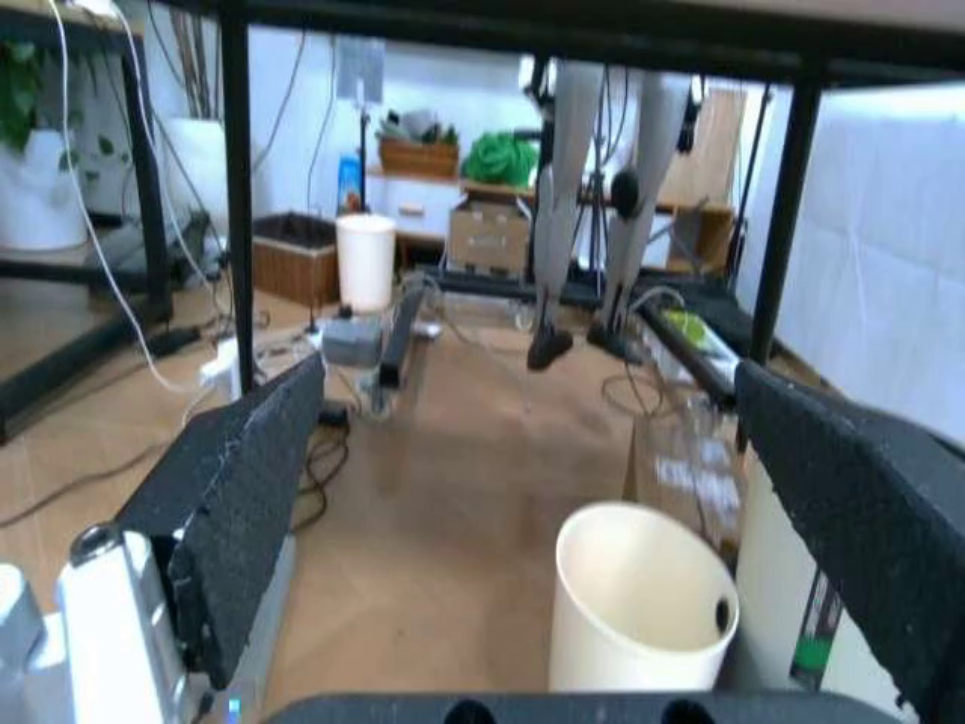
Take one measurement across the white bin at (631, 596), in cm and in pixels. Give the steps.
Physical size ≈ 22.9 cm
Opposite edges: (555, 596), (736, 596)
Apparent size = 736 − 555 = 181 px
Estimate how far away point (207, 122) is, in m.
2.17
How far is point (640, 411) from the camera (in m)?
1.58
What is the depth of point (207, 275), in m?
2.16
